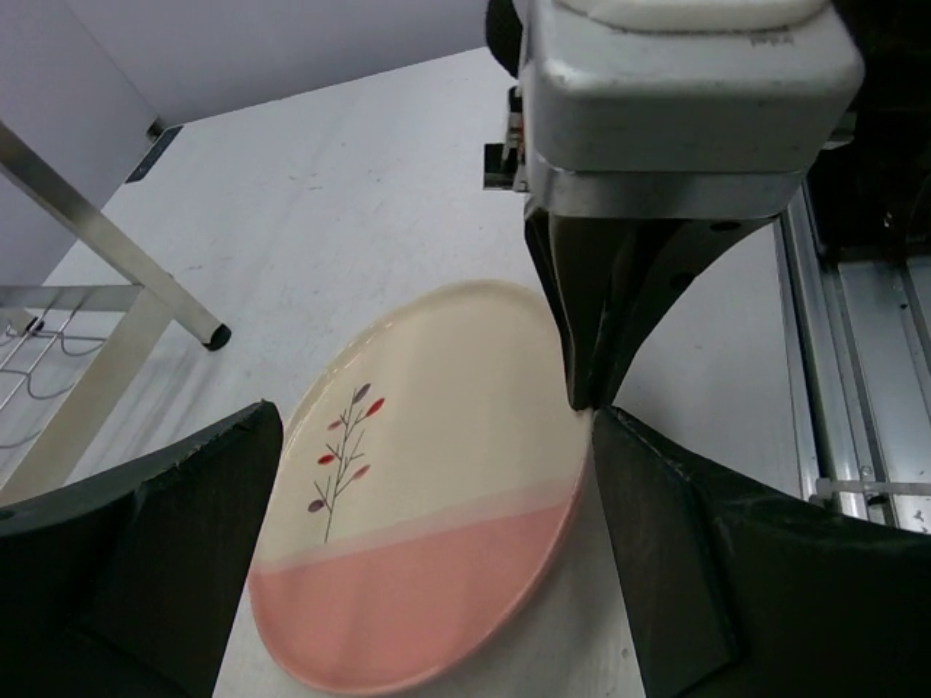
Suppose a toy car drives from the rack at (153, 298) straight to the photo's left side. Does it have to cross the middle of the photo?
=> no
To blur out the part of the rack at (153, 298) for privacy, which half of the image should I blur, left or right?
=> left
